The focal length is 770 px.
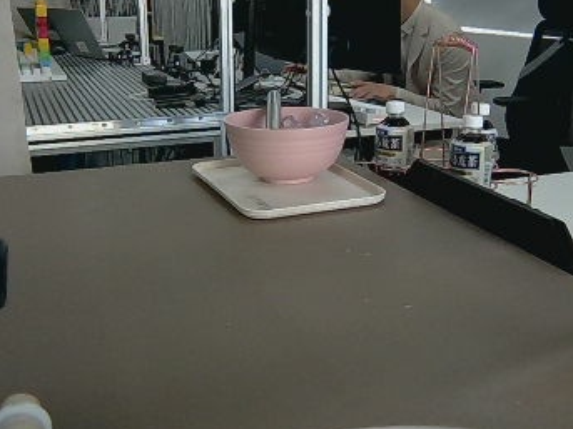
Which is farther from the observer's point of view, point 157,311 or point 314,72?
point 314,72

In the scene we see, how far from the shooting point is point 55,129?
1.88 meters

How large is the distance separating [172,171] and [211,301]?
547mm

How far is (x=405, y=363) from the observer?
654 millimetres

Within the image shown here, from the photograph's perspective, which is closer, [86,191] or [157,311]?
[157,311]

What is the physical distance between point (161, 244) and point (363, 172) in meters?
0.42

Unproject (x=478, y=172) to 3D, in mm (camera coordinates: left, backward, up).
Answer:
(-283, -1125, 61)

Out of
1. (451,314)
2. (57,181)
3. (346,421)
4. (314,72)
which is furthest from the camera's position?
(314,72)

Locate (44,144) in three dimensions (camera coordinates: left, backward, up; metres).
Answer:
(0.575, -1.857, 0.168)

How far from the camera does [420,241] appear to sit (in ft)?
3.08

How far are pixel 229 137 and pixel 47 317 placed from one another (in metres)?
0.52

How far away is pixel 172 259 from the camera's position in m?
0.90

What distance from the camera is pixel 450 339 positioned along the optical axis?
69.2 centimetres

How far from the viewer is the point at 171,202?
111.1 centimetres

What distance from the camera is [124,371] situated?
0.65 meters

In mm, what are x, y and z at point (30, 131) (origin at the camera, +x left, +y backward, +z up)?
(615, -1881, 202)

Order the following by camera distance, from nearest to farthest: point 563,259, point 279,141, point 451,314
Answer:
point 451,314
point 563,259
point 279,141

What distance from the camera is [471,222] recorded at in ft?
3.30

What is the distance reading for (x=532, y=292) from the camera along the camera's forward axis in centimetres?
78.4

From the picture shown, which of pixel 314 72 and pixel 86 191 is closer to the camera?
pixel 86 191

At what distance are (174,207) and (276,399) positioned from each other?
534mm

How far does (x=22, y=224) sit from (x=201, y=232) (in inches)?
9.54

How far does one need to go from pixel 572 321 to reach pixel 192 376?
1.155 ft
